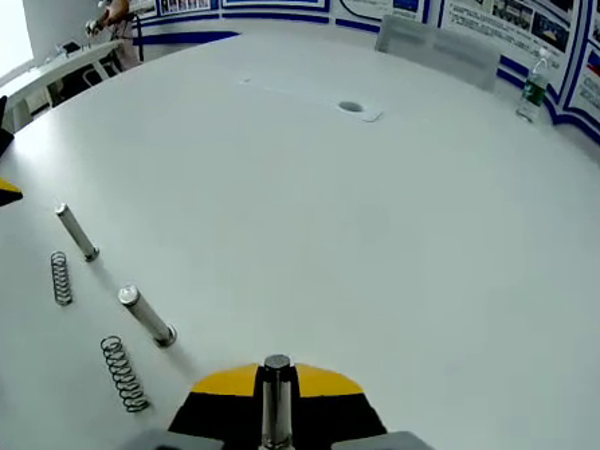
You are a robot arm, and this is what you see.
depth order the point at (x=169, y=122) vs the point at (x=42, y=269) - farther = The point at (x=169, y=122).
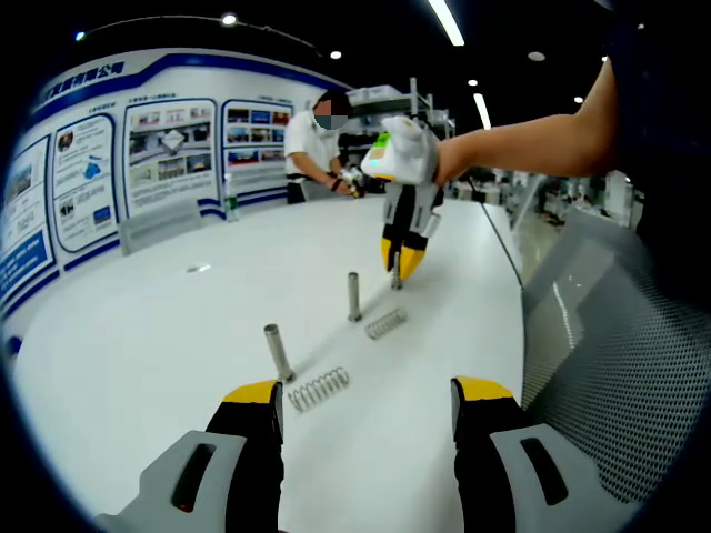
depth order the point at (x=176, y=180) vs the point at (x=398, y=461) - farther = The point at (x=176, y=180).
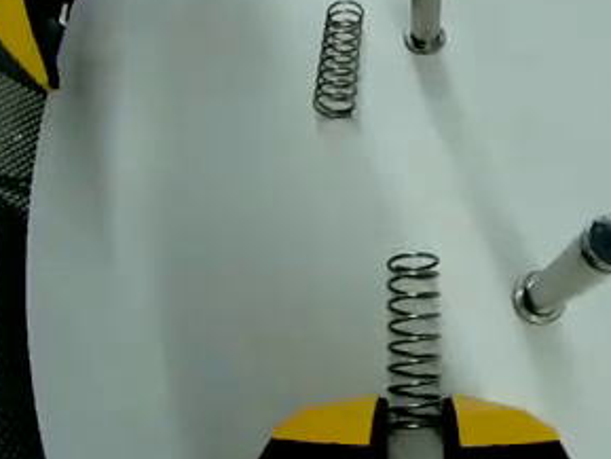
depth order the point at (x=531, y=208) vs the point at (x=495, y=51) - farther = The point at (x=495, y=51).
